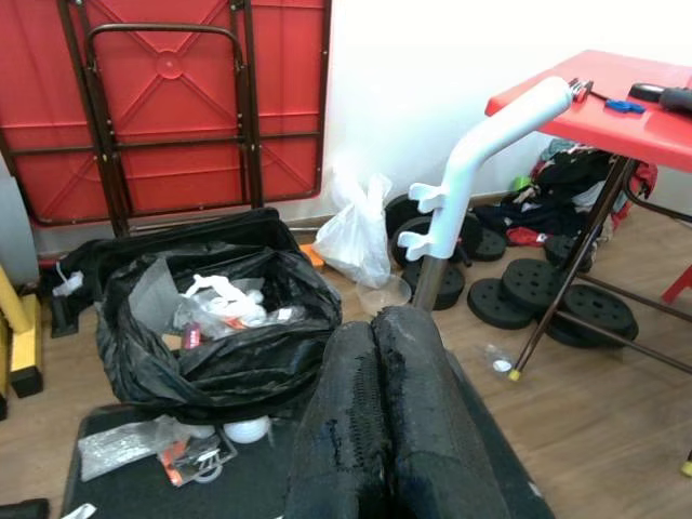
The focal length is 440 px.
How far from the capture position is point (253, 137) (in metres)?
1.227

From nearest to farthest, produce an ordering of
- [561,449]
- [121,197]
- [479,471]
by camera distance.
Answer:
[479,471] → [561,449] → [121,197]

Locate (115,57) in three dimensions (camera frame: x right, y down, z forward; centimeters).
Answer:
(-56.4, -47.0, 104.1)

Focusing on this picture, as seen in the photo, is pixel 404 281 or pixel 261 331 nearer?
pixel 261 331

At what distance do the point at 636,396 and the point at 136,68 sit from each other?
1.536 meters

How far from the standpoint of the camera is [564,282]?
3.861 ft

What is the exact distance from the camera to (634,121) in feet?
2.501

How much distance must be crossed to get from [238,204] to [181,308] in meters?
0.449

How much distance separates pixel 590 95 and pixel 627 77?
250 mm

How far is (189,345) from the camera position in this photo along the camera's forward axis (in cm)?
96.1

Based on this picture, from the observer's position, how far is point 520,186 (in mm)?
1830

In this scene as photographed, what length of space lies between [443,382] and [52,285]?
1.443m

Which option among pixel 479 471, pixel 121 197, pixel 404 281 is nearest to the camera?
pixel 479 471

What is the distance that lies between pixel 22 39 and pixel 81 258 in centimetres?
57.5

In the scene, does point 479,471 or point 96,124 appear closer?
point 479,471

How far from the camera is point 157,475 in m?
0.882

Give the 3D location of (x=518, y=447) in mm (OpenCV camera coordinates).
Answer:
(386, 445, 1011)

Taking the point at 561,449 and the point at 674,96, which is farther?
the point at 561,449

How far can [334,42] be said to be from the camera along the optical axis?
127.9cm

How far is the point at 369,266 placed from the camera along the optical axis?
138.5cm

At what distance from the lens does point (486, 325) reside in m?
1.328

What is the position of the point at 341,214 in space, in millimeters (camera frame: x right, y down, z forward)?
(-33, -131, 1417)

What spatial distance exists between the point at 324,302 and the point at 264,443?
1.103 feet
